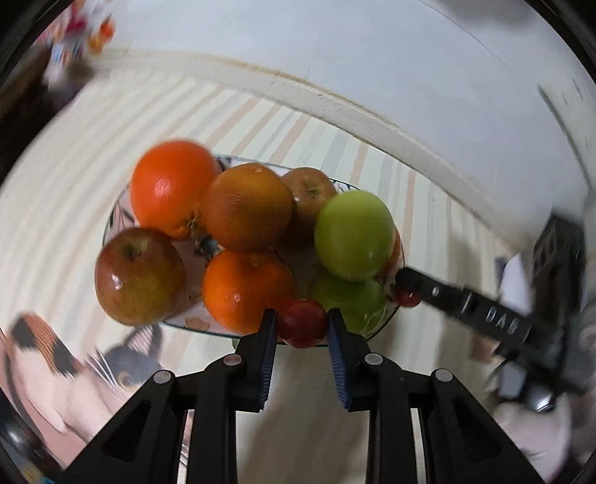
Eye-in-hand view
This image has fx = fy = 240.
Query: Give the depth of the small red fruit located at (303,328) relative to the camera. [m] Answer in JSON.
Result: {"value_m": 0.109}
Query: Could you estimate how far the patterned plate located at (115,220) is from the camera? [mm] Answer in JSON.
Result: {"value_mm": 155}
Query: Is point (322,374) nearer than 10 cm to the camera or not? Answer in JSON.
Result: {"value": false}
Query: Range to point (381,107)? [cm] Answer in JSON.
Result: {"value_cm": 28.3}
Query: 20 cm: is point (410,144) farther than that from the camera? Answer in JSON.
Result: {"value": true}
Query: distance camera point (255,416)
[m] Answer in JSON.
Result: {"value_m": 0.152}
